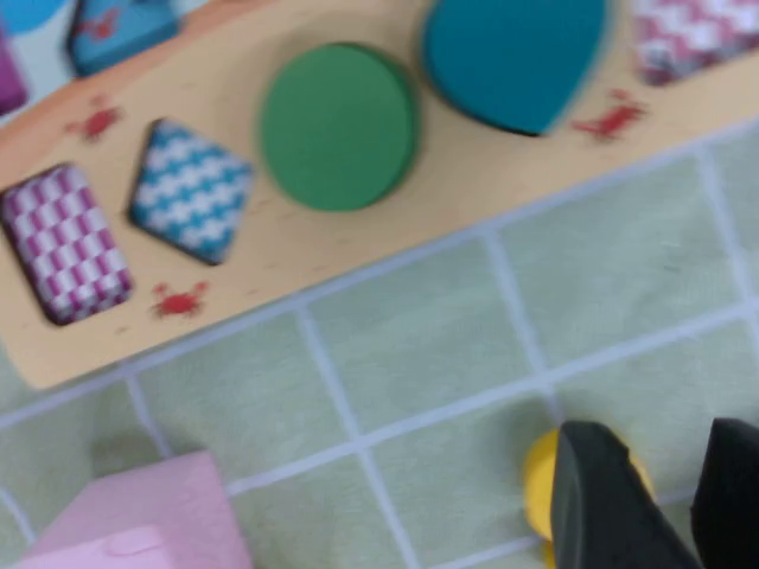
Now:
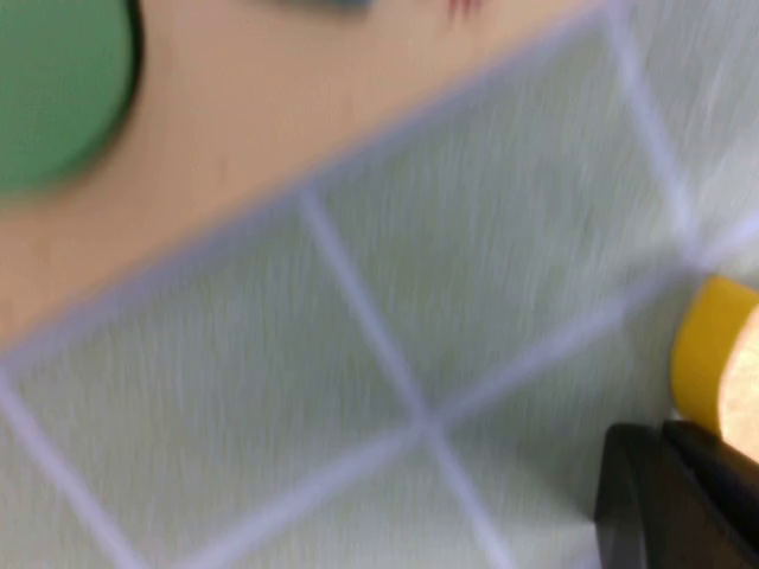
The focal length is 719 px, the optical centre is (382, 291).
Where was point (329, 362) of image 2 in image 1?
[487, 337]
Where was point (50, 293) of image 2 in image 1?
[342, 266]
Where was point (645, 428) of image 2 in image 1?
on the gripper
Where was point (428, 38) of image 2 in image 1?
[576, 152]
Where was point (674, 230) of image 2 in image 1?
[736, 292]
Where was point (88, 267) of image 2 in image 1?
[364, 256]
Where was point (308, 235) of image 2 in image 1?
[487, 257]
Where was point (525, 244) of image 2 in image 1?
[627, 285]
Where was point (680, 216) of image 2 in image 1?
[742, 283]
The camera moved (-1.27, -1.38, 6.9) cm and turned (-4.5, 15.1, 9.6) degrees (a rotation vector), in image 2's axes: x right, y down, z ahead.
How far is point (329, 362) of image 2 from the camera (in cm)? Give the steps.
In image 1: (487, 337)
Lens distortion: small
Without the rotation = (487, 337) rotated by (4.5, -15.1, -9.6) degrees = (299, 278)
Disparity in y = 278 - 362 = -84 px
Pixels from centre = 278 - 291 = -13 px
Depth = (focal length × move down - pixels from centre × move ahead) / disparity = (719 × (-1.38) - (-13) × 6.9) / (-84) = (-992.22 - (-89.7)) / (-84) = -902.52 / (-84) = 10.7 cm
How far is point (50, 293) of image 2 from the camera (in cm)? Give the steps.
In image 1: (342, 266)
Lens distortion: small
Without the rotation = (342, 266) rotated by (4.5, -15.1, -9.6) degrees = (136, 230)
Disparity in x = 136 - 50 = 86 px
Pixels from centre = 136 - 382 = -246 px
Depth = (focal length × move right - pixels from centre × move ahead) / disparity = (719 × (-1.27) - (-246) × 6.9) / 86 = (-913.13 - (-1697.4)) / 86 = 784.27 / 86 = 9.1 cm
